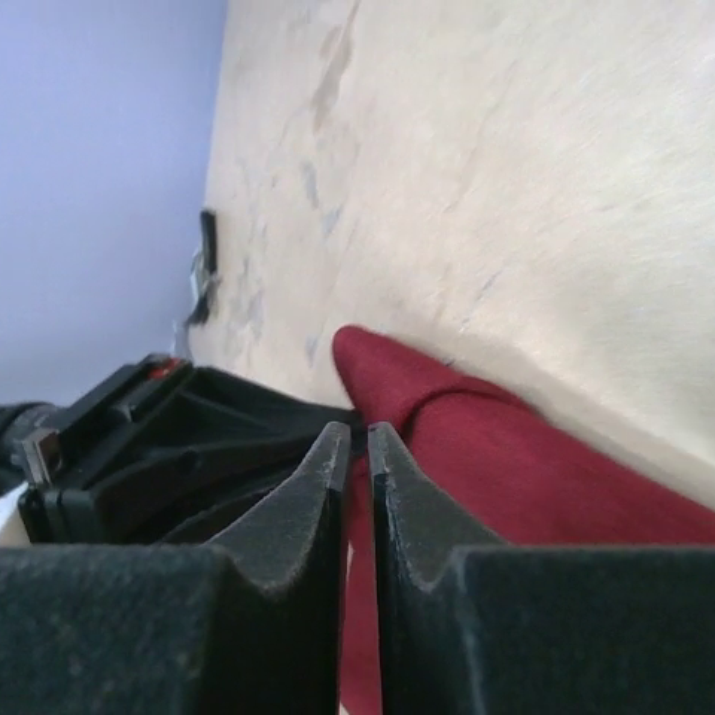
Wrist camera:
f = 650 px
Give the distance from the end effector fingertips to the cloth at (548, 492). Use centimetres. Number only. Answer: 5.1
